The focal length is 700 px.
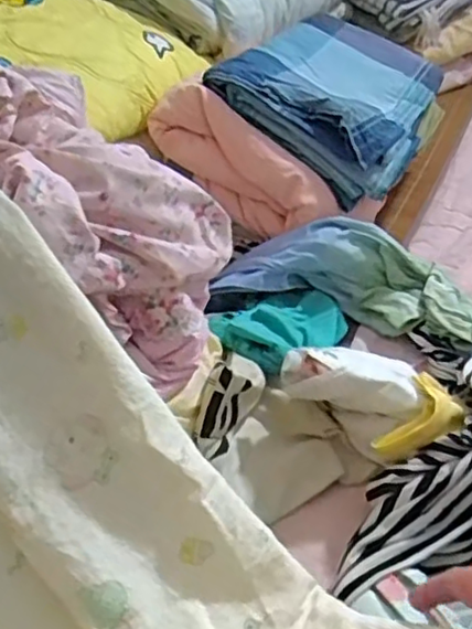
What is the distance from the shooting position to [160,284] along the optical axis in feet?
2.122

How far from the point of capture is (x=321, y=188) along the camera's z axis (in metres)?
0.904

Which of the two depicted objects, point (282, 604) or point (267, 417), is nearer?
point (282, 604)

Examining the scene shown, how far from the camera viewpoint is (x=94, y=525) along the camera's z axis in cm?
54.5

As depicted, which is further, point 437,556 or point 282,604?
point 437,556

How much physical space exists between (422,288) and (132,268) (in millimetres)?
445

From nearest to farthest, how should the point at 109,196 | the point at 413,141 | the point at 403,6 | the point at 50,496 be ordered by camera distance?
the point at 50,496 < the point at 109,196 < the point at 413,141 < the point at 403,6

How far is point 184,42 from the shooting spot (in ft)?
3.685

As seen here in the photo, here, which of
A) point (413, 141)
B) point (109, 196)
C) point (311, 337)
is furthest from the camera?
point (413, 141)

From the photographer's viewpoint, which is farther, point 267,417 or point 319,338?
point 319,338

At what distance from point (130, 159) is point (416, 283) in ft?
1.444

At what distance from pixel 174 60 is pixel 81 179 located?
19.56 inches

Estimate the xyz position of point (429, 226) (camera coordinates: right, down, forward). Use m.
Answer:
(0.311, -0.141, 1.099)

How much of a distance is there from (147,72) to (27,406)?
0.598m

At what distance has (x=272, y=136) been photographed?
929mm

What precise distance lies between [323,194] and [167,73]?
1.011 feet

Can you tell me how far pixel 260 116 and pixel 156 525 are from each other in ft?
1.863

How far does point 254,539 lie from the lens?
57.0cm

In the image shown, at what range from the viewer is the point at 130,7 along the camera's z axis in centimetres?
111.1

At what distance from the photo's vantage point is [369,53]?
3.665 ft

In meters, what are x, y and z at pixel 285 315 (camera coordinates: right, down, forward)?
(0.059, 0.000, 0.828)

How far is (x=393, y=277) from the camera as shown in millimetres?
907

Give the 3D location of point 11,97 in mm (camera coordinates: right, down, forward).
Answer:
(-203, -197, 629)
